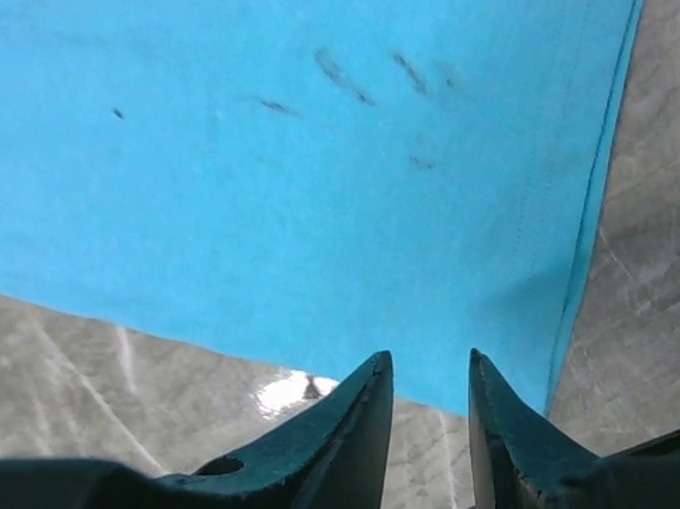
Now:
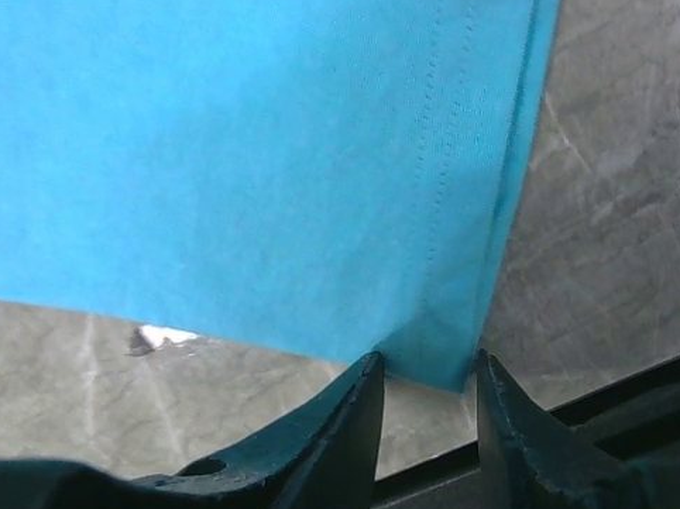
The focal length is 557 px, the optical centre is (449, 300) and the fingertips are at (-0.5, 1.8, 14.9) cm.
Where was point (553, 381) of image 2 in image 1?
[609, 433]
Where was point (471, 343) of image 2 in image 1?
[547, 399]
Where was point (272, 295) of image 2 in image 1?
[406, 359]
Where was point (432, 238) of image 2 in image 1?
[520, 324]
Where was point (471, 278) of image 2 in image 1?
[547, 352]
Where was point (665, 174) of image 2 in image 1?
out of view
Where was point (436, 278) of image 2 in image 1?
[521, 352]
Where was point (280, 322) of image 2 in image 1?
[410, 378]
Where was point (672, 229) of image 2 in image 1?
out of view
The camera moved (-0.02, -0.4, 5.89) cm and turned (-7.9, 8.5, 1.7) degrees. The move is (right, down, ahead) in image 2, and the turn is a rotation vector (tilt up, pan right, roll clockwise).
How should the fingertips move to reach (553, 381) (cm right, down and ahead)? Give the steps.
Match in image 1: (609, 433)
Lens distortion: small
Corrected for the turn = (609, 433) rotated by (7.9, -8.5, -1.7) degrees = (523, 348)
Parallax in y = 348 - 381 = -33 px
Pixels from centre = 348 - 300 = 48 px
Depth = (focal length · move down - pixels from centre · move ahead) / parallax = (557 · (-0.4) - 48 · 5.89) / (-33) = (-222.8 - 282.72) / (-33) = -505.52 / (-33) = 15.3 cm
Right of the camera = (x - centre x) · depth / focal length = (553 - 449) · 15.3 / 557 = 2.9 cm
Down from the camera = (y - centre y) · depth / focal length = (381 - 300) · 15.3 / 557 = 2.2 cm
From the fingertips = (right, down, depth) - fingertips = (2.9, 2.2, 15.3) - (-0.5, 1.8, 14.9) = (3.4, 0.4, 0.4) cm
Would the fingertips close on that exact spot? maybe
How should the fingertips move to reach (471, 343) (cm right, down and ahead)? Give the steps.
Match in image 1: (547, 399)
Lens distortion: small
Corrected for the turn = (547, 399) rotated by (7.9, -8.5, -1.7) degrees = (464, 319)
Parallax in y = 319 - 343 = -24 px
Pixels from centre = 319 - 300 = 19 px
Depth = (focal length · move down - pixels from centre · move ahead) / parallax = (557 · (-0.4) - 19 · 5.89) / (-24) = (-222.8 - 111.91) / (-24) = -334.71 / (-24) = 13.9 cm
Right of the camera = (x - centre x) · depth / focal length = (471 - 449) · 13.9 / 557 = 0.5 cm
Down from the camera = (y - centre y) · depth / focal length = (343 - 300) · 13.9 / 557 = 1.1 cm
From the fingertips = (right, down, depth) - fingertips = (0.5, 1.1, 13.9) - (-0.5, 1.8, 14.9) = (1.0, -0.7, -1.0) cm
Would the fingertips close on that exact spot? maybe
